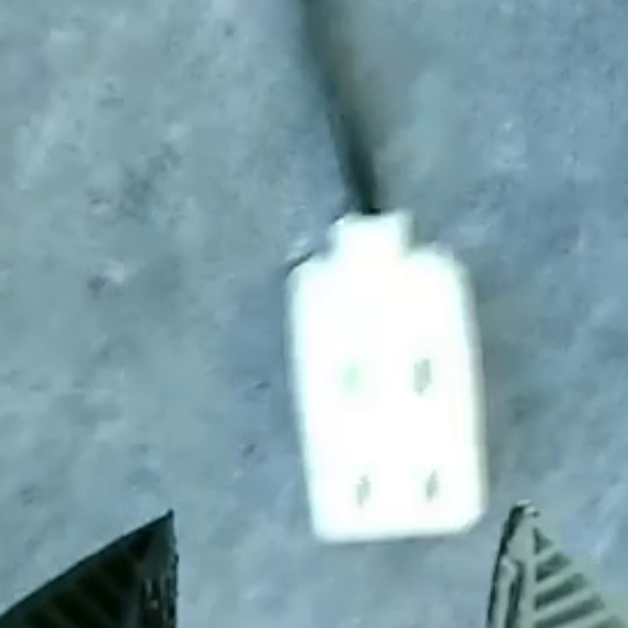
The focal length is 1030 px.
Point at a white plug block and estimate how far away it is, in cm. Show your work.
Location: (383, 328)
Edges: (375, 216), (398, 536)
Size in pixels = sqrt((398 - 375)**2 + (536 - 216)**2) = 321 px
Actual size ~ 5.7 cm
Distance = focal length * actual size / size in pixels = 1030 * 5.7 / 321 = 18.3 cm
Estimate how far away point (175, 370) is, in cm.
19.3
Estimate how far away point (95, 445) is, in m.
0.200
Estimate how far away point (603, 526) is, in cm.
20.2
